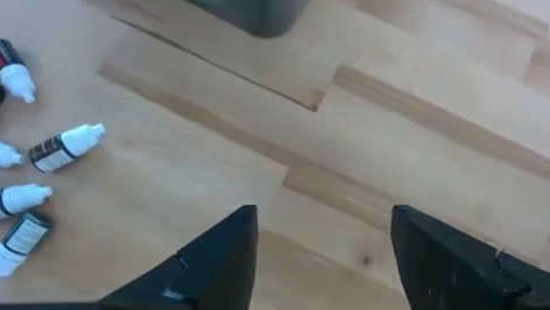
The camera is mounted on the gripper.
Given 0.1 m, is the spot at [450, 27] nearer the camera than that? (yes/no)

no

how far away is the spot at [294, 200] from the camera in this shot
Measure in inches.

approximately 10.1 in

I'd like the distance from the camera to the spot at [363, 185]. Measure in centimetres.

approximately 25.7 cm

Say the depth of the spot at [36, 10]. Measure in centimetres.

approximately 28.7 cm

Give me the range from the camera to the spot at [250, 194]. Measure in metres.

approximately 0.257 m

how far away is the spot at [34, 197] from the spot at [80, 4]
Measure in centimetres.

approximately 14.5 cm

